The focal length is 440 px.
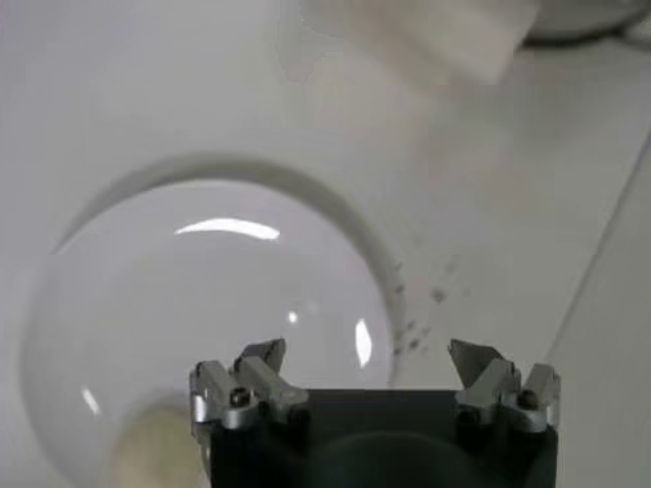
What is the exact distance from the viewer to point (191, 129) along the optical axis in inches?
15.12

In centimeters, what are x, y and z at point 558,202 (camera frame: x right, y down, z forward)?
(24.6, -4.4, 44.3)

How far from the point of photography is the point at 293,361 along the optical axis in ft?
1.372

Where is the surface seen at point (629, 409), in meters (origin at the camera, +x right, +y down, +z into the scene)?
(0.266, 0.145, 0.363)

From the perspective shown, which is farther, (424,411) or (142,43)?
(142,43)

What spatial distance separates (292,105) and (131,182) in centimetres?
15.5

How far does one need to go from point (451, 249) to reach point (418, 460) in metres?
0.328

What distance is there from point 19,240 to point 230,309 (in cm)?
18.3

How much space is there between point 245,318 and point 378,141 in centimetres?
20.7

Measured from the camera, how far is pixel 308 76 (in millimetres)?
392

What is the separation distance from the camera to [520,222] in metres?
0.439

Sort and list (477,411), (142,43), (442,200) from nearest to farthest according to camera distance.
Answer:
(477,411) < (142,43) < (442,200)

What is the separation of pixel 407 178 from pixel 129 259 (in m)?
0.262

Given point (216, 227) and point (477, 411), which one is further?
point (216, 227)

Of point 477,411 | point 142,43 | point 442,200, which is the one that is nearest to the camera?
point 477,411

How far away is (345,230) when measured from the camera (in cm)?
41.5

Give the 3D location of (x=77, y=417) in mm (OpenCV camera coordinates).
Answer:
(-219, 153, 393)

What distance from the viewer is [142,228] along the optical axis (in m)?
0.374

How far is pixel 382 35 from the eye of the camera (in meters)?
0.396

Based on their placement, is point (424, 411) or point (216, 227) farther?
point (216, 227)

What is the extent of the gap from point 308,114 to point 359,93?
0.052 metres

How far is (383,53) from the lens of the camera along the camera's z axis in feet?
1.306

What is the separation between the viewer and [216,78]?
0.382 metres
